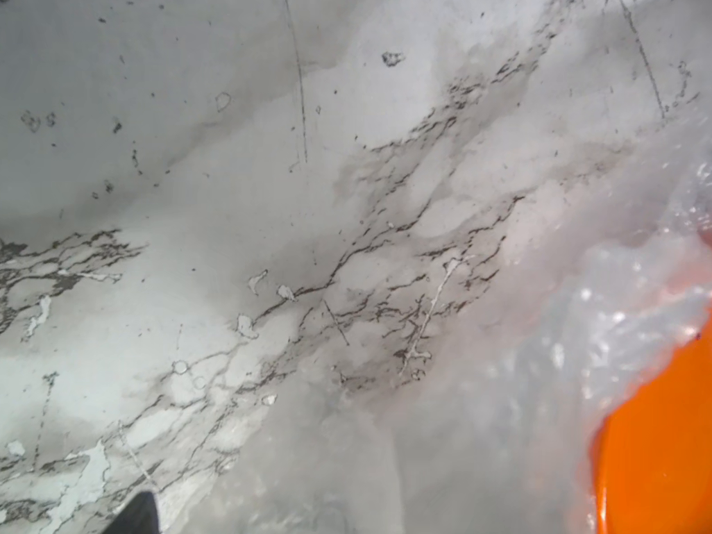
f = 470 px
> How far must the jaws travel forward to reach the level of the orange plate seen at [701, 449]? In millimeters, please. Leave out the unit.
94
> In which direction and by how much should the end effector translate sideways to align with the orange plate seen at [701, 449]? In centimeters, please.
right: 18.4
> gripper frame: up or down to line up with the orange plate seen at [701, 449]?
down
